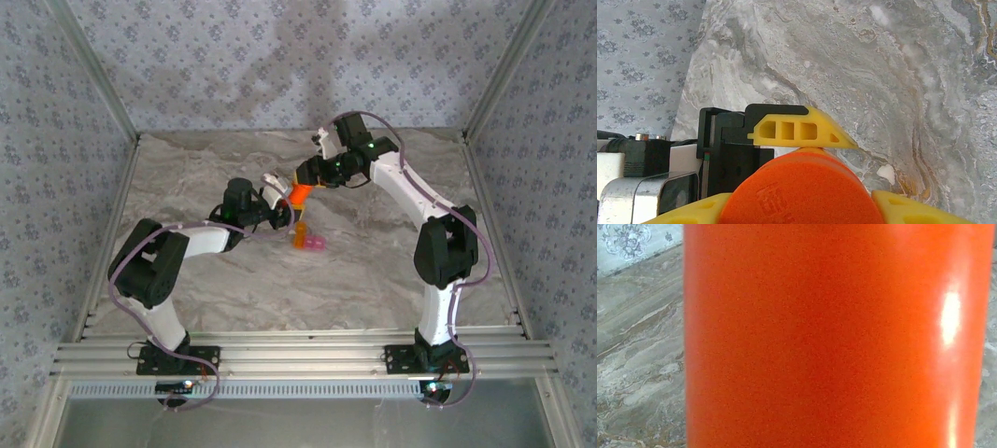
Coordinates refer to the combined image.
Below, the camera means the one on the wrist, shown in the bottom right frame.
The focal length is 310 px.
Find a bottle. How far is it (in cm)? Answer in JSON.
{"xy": [836, 365], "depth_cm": 4.6}
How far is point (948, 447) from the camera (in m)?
0.051
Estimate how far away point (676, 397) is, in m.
0.266
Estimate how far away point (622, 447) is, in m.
0.230
